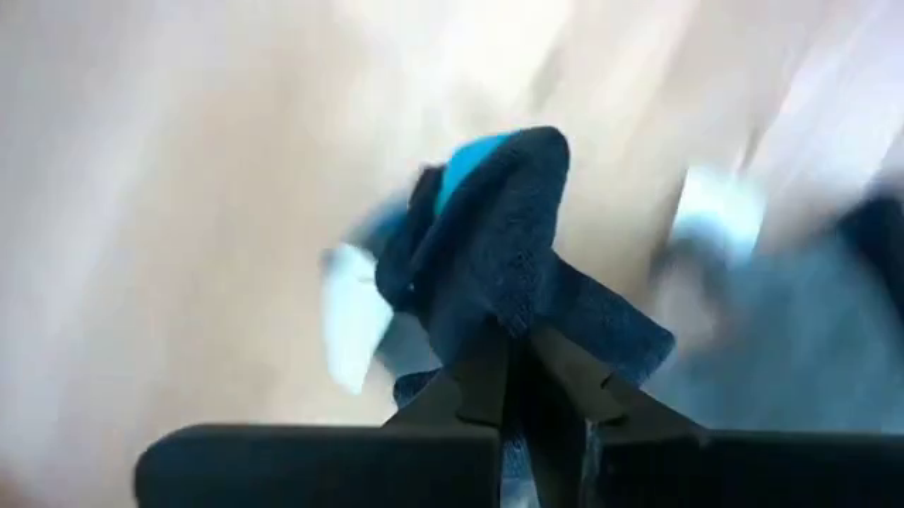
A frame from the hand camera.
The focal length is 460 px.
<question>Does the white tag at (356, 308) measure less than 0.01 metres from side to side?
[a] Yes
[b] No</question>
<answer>[b] No</answer>
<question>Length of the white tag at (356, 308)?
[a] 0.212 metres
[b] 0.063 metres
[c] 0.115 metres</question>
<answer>[b] 0.063 metres</answer>
